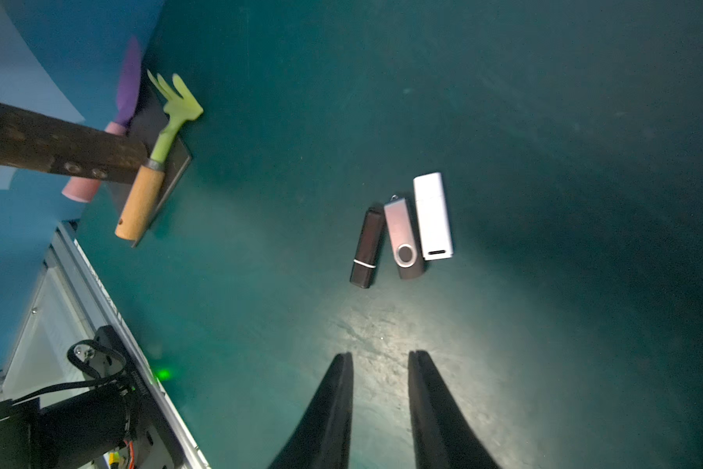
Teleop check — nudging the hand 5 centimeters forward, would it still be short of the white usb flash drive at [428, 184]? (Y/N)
Y
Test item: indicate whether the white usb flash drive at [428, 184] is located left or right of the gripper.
Right
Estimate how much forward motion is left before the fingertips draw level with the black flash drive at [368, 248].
About 110 millimeters
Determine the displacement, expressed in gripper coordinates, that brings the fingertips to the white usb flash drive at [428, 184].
38 millimeters to the right, then 28 millimeters up, then 120 millimeters forward
